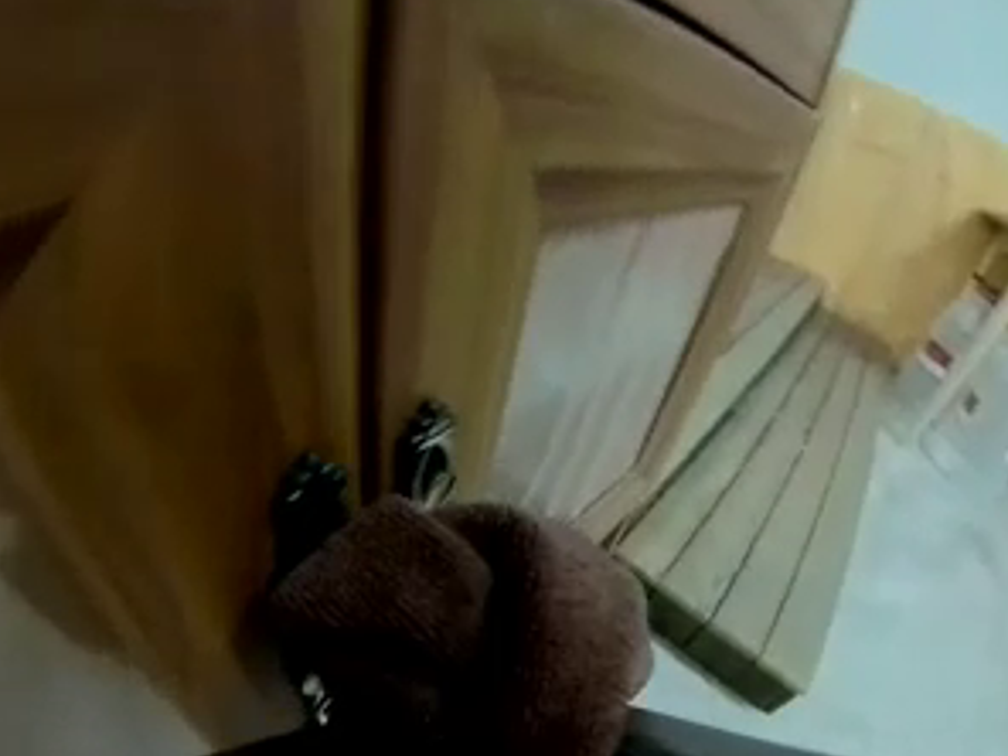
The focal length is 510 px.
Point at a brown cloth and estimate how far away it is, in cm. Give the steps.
Location: (478, 628)
Edge pixels: (301, 565), (635, 691)
Size in pixels = √((635 - 301)² + (691 - 565)²) = 357 px
Real size ≈ 6.3 cm
Depth = focal length · real size / size in pixels = 510 · 6.3 / 357 = 9.0 cm
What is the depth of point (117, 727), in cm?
8.4
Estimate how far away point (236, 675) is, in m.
0.114
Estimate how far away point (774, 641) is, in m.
0.683
